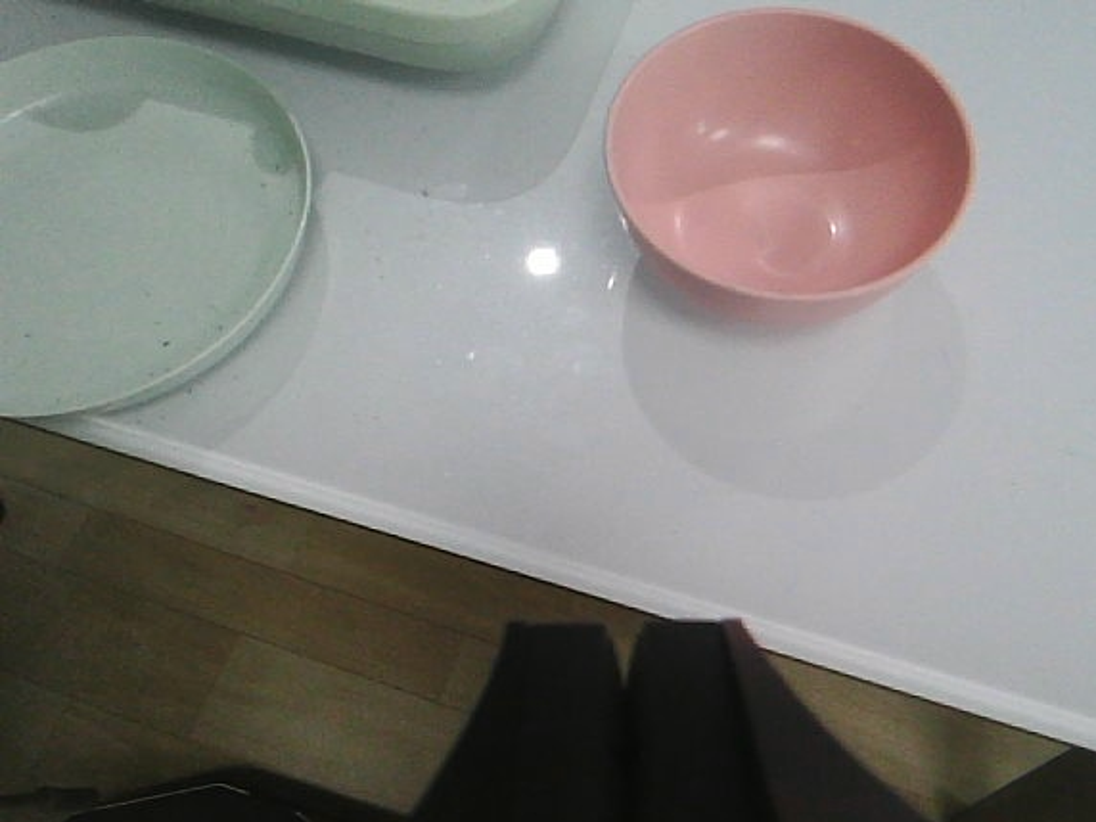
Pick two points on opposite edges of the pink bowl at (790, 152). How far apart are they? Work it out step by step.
Actual span ≈ 13.3 cm
Edge pixels: (606, 159), (972, 159)
Span in pixels = 972 - 606 = 366 px
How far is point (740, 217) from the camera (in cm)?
38.8
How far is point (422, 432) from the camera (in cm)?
36.5
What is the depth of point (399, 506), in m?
0.35
